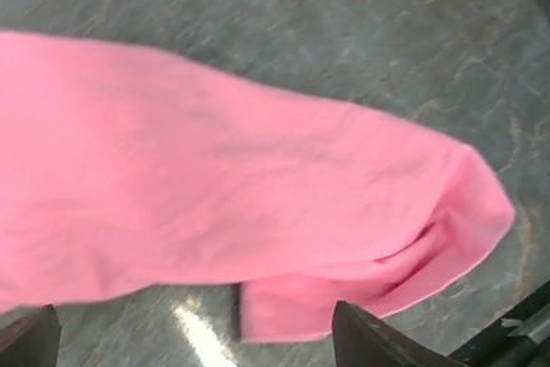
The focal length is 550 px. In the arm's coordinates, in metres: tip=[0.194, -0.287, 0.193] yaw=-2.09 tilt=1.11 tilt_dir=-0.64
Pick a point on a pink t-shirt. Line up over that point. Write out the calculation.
Pink t-shirt: pixel (95, 180)
Where the gripper would land: (123, 347)
Error right in the image ≈ -0.020 m
Error up in the image ≈ 0.094 m
Image right, in the arm's axes = (cos(yaw), sin(yaw)) = (cos(-2.09), sin(-2.09)) = (-0.496, -0.868)
Image up, in the arm's axes = (-sin(yaw), cos(yaw)) = (0.868, -0.496)
Move = error right · image right + error up · image up = -0.020 · (-0.496, -0.868) + 0.094 · (0.868, -0.496) = (0.092, -0.029) m
New position = tip + move = (0.194, -0.287) + (0.092, -0.029) = (0.286, -0.316) m
Length of the move = √(0.092² + (-0.029)²) = 0.096 m
Lined up before the move (within 0.02 m)? 0.096 ≥ 0.02, so no
